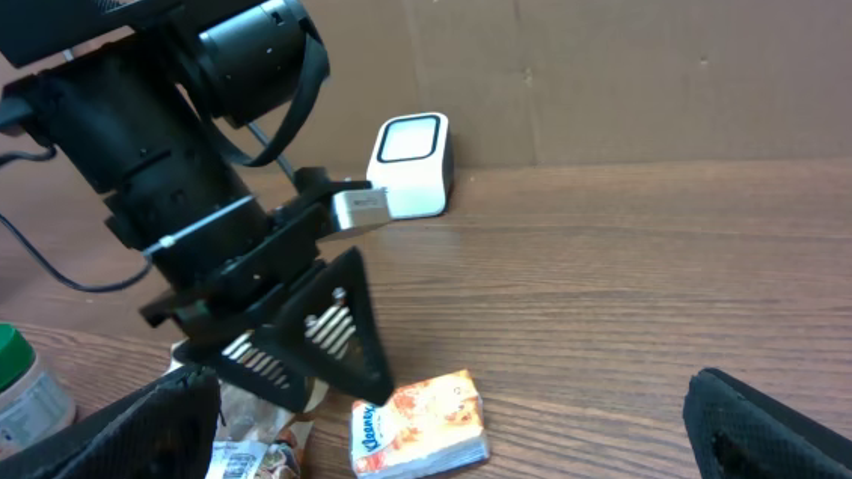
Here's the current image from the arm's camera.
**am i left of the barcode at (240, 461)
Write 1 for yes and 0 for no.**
0

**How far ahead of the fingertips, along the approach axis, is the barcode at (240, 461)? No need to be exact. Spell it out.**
twelve centimetres

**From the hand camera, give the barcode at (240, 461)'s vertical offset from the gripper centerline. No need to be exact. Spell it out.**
down: seventeen centimetres

